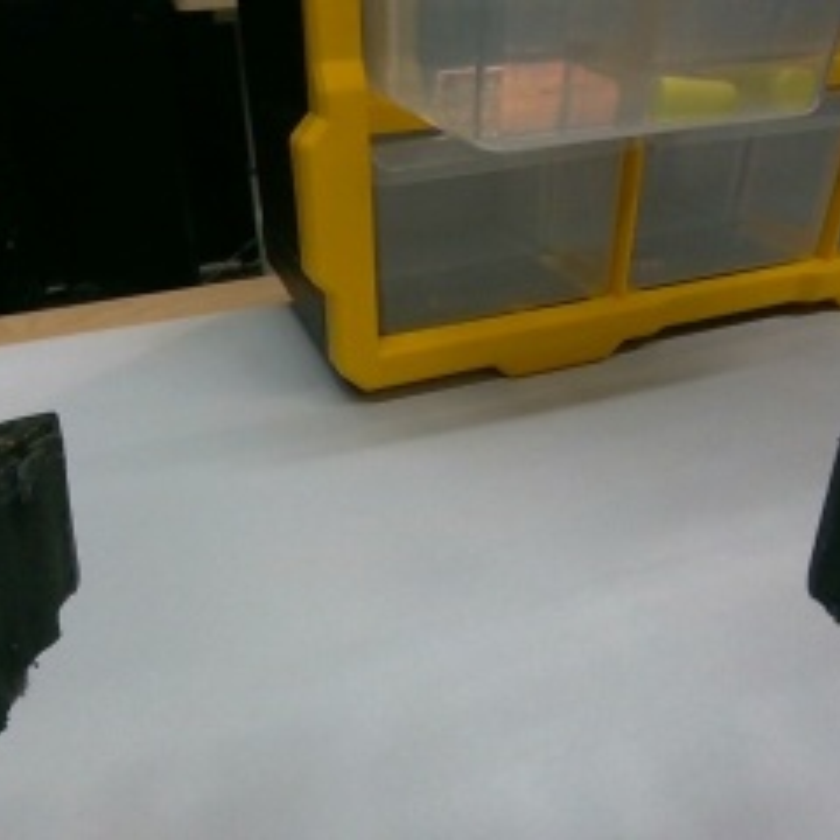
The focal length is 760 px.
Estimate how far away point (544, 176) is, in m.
0.308
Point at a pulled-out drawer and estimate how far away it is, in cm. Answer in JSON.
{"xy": [610, 68], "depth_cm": 20.5}
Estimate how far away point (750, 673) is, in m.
0.199
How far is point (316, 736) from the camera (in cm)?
18.9
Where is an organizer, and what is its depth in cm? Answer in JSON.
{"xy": [348, 211], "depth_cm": 27.8}
